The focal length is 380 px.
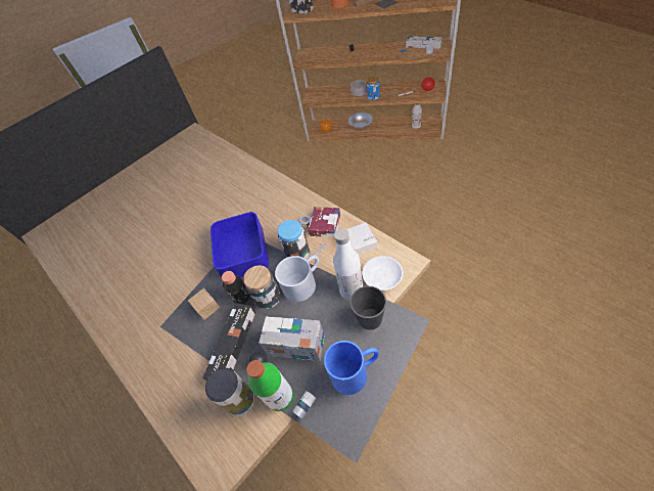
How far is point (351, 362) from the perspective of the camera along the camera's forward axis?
84.5cm

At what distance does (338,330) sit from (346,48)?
1.832 meters

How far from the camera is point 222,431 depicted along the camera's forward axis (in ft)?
2.628

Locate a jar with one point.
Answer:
(293, 239)

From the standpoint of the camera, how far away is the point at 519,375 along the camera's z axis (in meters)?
1.463

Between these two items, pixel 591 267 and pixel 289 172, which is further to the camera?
pixel 289 172

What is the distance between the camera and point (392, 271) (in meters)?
0.969

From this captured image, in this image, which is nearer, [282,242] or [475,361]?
[282,242]

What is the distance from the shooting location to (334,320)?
91.6 cm

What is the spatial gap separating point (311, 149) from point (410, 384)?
158.1 cm

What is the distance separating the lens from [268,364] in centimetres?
72.1

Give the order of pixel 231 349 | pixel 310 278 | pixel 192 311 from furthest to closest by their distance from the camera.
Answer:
pixel 192 311 → pixel 310 278 → pixel 231 349

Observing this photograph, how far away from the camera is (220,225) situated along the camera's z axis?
1.102 metres

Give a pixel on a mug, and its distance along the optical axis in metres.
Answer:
[346, 365], 0.842 metres

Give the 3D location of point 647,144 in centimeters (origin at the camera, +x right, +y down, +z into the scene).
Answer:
(176.9, -55.6, 207.5)

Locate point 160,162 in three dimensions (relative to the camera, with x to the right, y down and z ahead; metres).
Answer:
(-0.618, -0.310, 1.398)

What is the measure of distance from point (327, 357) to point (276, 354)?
0.155m

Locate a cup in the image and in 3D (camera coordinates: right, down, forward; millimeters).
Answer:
[368, 306], at (100, 147, 910)

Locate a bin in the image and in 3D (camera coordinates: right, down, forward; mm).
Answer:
(238, 243), at (-259, -4, 1102)

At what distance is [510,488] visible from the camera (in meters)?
1.259

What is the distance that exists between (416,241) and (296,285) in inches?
44.93
